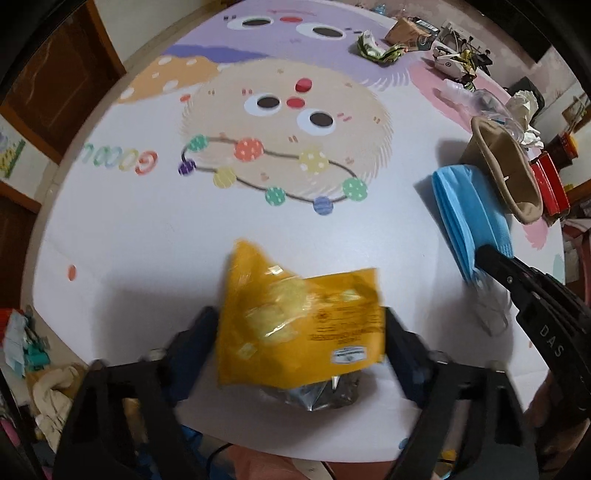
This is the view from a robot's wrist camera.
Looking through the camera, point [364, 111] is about 0.156 metres away.
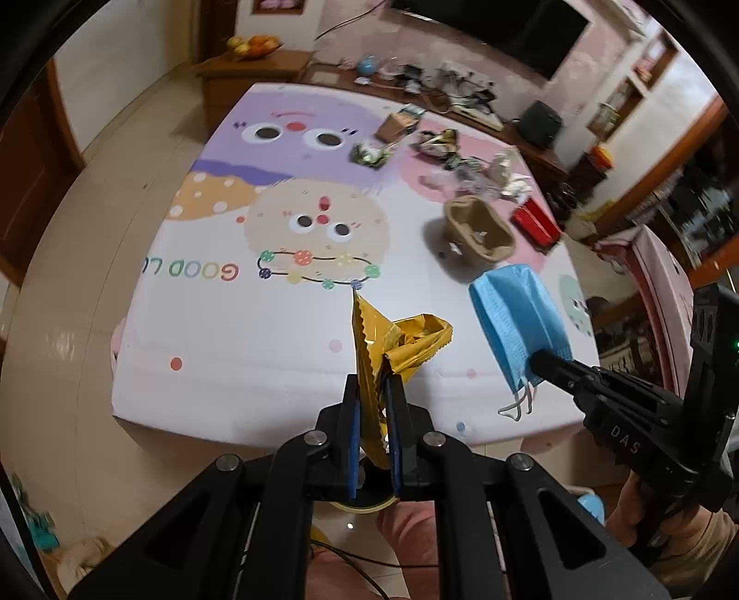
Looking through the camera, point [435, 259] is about 0.337 metres away.
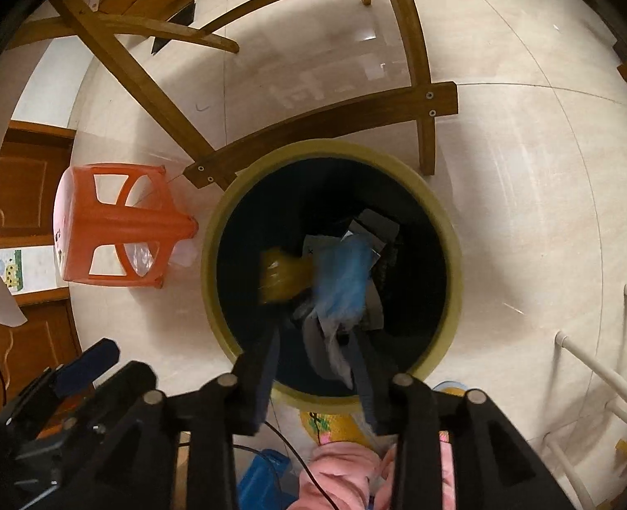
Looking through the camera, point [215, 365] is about 0.549 metres away.
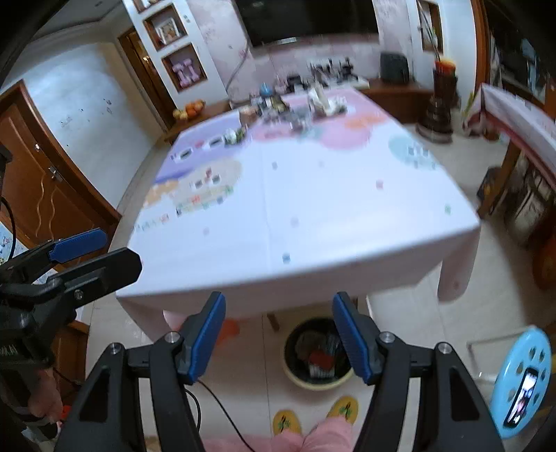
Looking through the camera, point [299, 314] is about 0.851 metres away.
